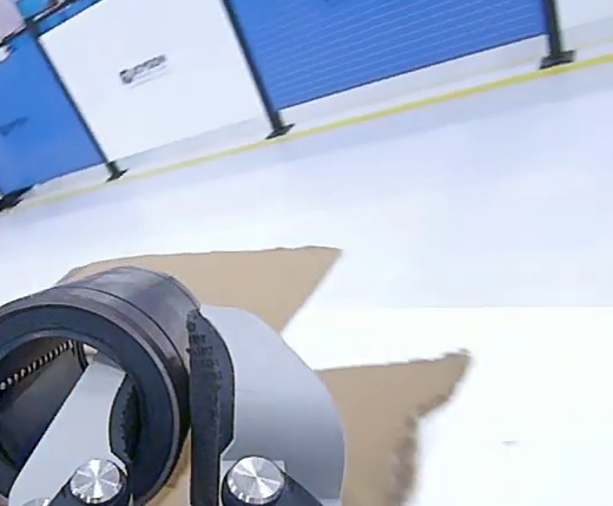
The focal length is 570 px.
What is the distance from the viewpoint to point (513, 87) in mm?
2609

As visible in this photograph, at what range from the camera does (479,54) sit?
2.875 metres

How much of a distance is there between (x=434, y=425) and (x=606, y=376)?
13.0 cm

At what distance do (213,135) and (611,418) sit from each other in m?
3.631

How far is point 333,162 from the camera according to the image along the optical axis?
273.1 centimetres

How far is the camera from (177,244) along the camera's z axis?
266.7cm

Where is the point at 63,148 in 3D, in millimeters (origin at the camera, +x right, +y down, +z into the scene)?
(-1848, -762, 4045)

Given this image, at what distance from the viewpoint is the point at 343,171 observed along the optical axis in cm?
259.0

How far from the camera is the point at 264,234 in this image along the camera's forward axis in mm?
2395

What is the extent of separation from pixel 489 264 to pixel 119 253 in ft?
6.267

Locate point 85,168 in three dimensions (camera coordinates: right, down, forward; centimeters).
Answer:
(-168.9, -61.3, 406.0)

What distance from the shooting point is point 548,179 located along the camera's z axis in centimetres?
192.3

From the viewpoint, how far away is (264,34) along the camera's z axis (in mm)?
3111

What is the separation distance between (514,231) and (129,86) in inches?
107.90

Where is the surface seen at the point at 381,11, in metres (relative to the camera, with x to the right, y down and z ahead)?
(0.301, -1.110, 2.839)

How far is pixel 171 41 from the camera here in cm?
332.9

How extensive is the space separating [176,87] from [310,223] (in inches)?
66.09

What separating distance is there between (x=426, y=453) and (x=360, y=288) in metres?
1.407
